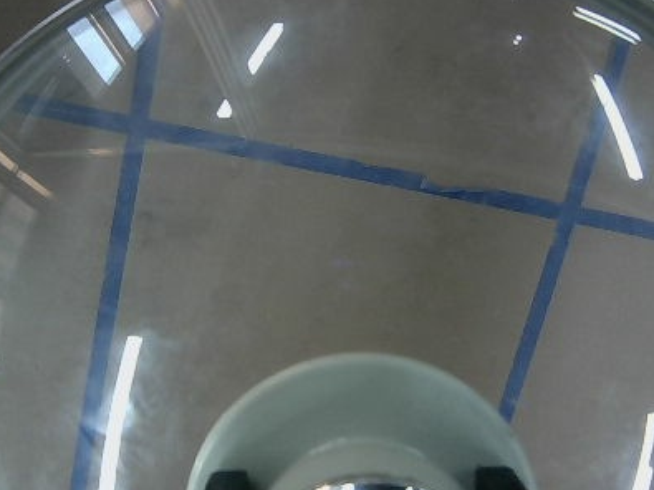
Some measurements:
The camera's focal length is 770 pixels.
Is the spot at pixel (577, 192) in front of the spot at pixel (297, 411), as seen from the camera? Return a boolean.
False
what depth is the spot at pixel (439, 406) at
0.153 meters.
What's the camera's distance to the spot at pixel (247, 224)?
0.398 meters.
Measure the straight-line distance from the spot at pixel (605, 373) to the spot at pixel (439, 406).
0.312 meters.
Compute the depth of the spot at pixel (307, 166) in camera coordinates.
0.388 meters.
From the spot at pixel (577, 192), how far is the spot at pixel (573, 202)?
0.007 meters.
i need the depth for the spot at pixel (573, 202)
0.406 meters.
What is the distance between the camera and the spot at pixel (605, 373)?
0.433 meters.
